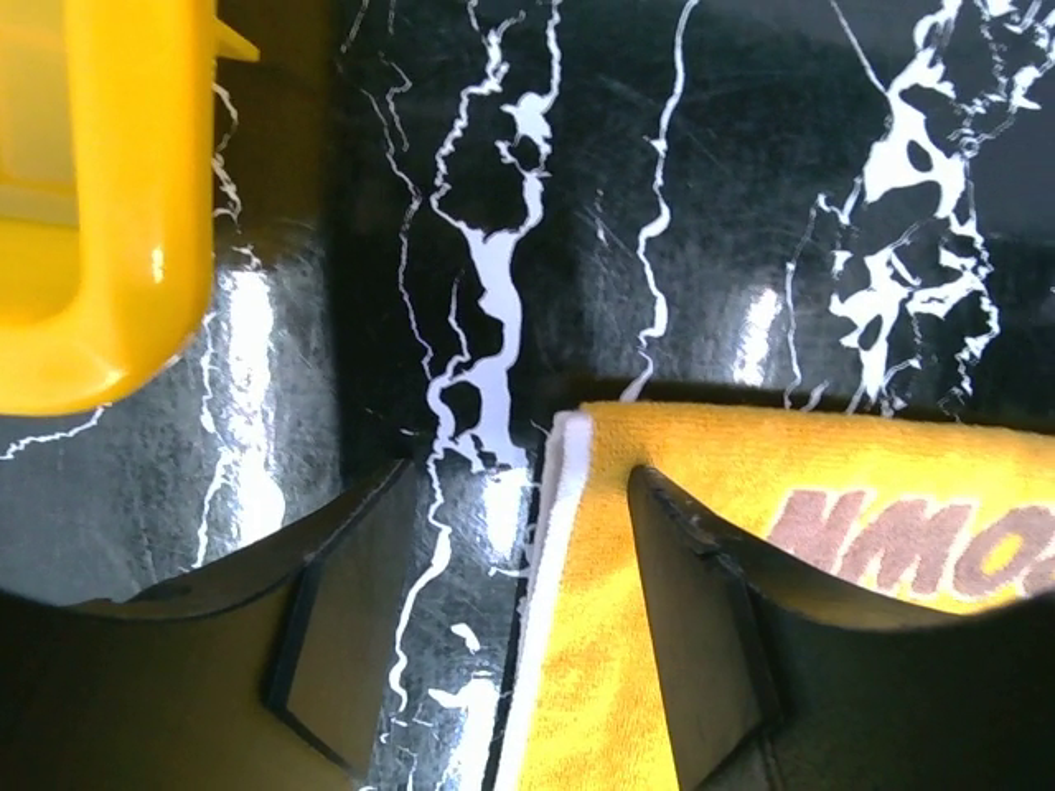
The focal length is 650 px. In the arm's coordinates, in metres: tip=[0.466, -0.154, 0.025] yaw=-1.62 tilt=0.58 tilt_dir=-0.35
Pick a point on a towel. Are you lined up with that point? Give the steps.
Towel: at (928, 514)
Spot straight below the gripper: (513, 464)
Gap right in the image ≈ 0.113 m
Gap up in the image ≈ -0.016 m
Image right, in the arm's axes = (cos(yaw), sin(yaw)) = (cos(-1.62), sin(-1.62)) = (-0.049, -0.999)
Image up, in the arm's axes = (-sin(yaw), cos(yaw)) = (0.999, -0.049)
Move = gap right × image right + gap up × image up = 0.113 × (-0.049, -0.999) + (-0.016) × (0.999, -0.049) = (-0.022, -0.112) m
Target = tip + move = (0.466, -0.154) + (-0.022, -0.112) = (0.444, -0.266) m
Distance to move = √((-0.022)² + (-0.112)²) = 0.114 m
Lined up (within 0.02 m)? 0.114 ≥ 0.02, so no
